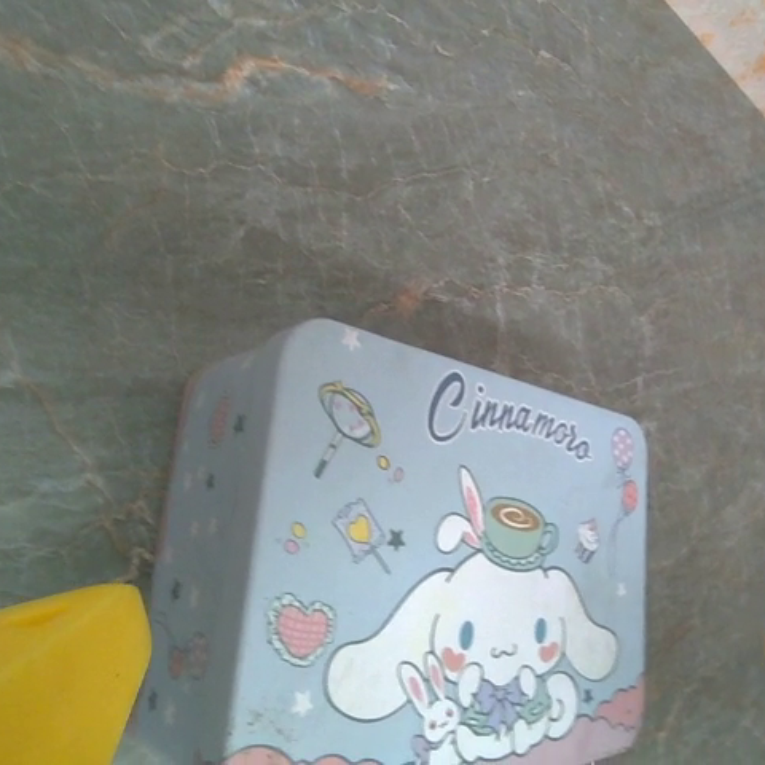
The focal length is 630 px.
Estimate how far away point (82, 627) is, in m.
0.078
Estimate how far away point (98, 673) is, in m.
0.082
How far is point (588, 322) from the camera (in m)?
0.383
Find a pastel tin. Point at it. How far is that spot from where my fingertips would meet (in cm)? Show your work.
Where the fingertips would meet: pixel (457, 615), depth ≈ 9.4 cm
Pastel tin: pixel (399, 580), depth ≈ 17.3 cm
Forward = object depth - fingertip depth = 17.3 - 9.4 = 7.9 cm
Right of the fingertips ≈ -1.5 cm
Down from the fingertips ≈ 2.0 cm
Total distance = √(forward² + right² + down²) = √(7.9² + (-1.5)² + 2.0²) = 8.3 cm
